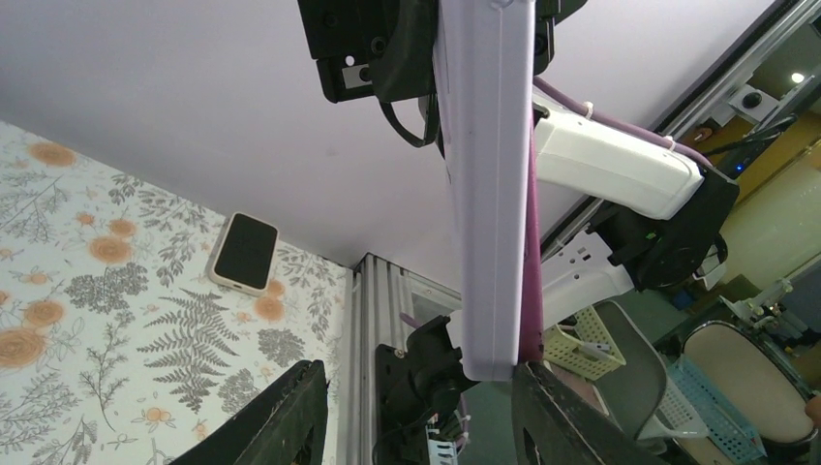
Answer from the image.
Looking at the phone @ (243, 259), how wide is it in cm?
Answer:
7.5
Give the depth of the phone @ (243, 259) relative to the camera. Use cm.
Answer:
58.3
